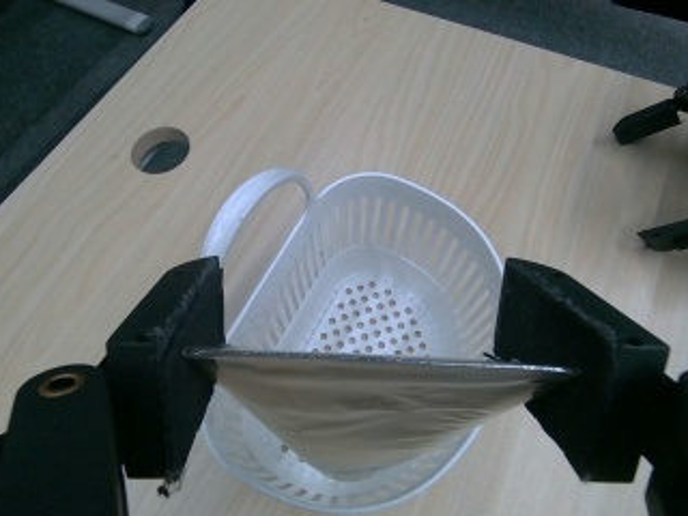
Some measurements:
Q: Could you work out the distance between the loop handle at (252,203) and the white basket at (381,259) (cm)? Reply in plain English.
A: Around 15.0 cm, point to point.
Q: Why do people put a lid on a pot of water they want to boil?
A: To trap heat so it boils faster
Q: Estimate depth: the white basket at (381,259). Answer in cm. Reply in plain English.
A: I'd say 30.9 cm.
Q: Tell me the distance from the viewpoint to point (132,84). Answer in cm. Reply in plain English.
A: Point (132,84) sits about 41.0 cm away.
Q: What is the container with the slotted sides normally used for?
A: Holding and carrying small items
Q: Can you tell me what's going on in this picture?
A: A black gripper holds a shiny silvery packet over a white plastic basket with a curved handle, on a light wood-grain table.
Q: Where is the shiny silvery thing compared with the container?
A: It is held between the black gripper jaws, above the white basket.
